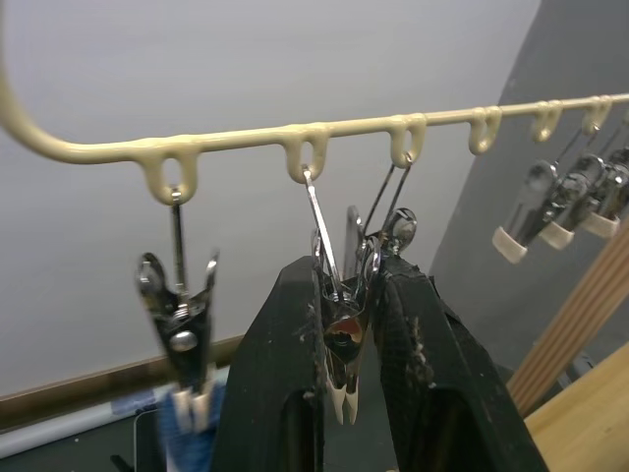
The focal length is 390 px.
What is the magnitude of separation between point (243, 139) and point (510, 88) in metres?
0.968

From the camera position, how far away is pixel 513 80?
35.15 inches

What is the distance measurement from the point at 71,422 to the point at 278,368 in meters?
1.019

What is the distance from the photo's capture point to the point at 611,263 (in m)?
0.469

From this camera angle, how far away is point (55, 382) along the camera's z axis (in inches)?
33.52

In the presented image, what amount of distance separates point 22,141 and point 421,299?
0.113 metres

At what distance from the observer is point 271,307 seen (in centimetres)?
7.5

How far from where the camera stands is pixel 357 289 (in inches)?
3.73

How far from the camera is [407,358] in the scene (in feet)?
0.215

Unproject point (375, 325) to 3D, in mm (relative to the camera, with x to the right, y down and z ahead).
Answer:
(14, 21, 87)

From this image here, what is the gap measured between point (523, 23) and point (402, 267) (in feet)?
3.341

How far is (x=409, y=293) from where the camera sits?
77 mm

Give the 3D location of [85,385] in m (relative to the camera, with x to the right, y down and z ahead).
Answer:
(-0.517, 0.352, 0.869)

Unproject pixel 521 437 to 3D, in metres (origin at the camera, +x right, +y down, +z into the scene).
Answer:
(0.030, 0.030, 0.055)

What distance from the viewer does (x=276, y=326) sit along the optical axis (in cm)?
7.0

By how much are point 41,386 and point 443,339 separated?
1.044m

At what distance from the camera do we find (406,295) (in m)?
0.077

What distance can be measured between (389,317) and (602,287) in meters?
0.526
